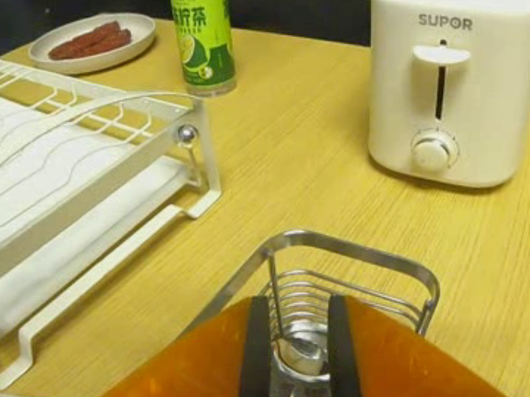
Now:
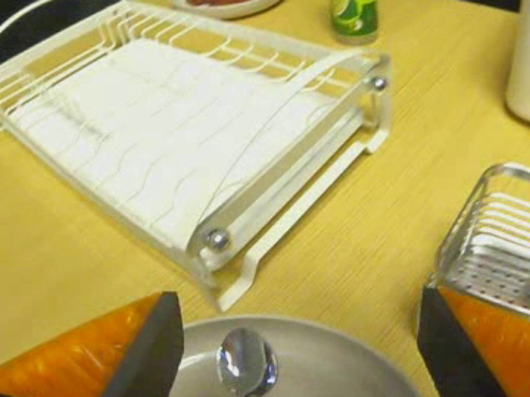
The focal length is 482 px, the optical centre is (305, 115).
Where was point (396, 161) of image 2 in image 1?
[224, 226]
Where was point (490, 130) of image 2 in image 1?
[347, 185]
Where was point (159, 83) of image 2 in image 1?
out of view
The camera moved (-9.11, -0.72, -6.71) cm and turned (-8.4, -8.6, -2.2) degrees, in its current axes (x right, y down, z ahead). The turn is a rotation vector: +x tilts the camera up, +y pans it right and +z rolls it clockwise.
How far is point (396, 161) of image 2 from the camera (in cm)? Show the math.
Match in image 1: (224, 226)
Lens distortion: too large to triangulate
Depth ≈ 42.3 cm
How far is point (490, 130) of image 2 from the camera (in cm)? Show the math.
Match in image 1: (347, 185)
Lens distortion: too large to triangulate
Depth ≈ 44.5 cm
